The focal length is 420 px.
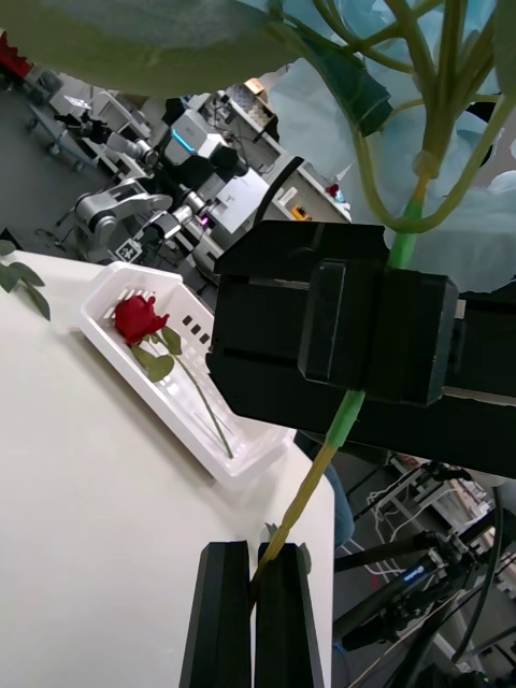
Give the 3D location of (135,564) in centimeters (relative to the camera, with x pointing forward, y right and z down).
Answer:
(39.0, -11.2, 20.6)

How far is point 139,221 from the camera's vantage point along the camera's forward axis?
2139mm

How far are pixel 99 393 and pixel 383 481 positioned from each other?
4.236m

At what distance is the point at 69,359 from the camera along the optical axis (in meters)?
0.559

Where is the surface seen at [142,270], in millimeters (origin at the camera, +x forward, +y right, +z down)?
(683, -183, -120)

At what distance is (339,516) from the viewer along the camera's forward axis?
147.1cm

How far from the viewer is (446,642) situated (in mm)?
2365

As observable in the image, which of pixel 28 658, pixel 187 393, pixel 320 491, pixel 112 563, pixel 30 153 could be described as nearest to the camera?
pixel 28 658

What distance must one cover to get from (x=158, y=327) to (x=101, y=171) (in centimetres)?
568.2

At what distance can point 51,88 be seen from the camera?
5762 mm

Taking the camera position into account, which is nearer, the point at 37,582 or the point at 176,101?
the point at 37,582

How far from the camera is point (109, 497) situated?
42.9 centimetres

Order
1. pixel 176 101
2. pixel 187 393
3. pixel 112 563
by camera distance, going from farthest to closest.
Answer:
pixel 176 101
pixel 187 393
pixel 112 563

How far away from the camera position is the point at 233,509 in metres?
0.590

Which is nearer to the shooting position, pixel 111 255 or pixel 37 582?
pixel 37 582

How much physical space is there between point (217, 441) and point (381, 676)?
1.920 metres

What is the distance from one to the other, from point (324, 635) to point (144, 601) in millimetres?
278

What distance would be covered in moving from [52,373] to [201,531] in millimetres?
262

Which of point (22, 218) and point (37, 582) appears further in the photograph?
point (22, 218)

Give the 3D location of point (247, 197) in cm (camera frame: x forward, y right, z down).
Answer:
(287.9, -5.4, -100.7)

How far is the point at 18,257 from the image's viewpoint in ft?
2.175

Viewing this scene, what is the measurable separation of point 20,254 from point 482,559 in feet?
3.857

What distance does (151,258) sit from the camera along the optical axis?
2.138m
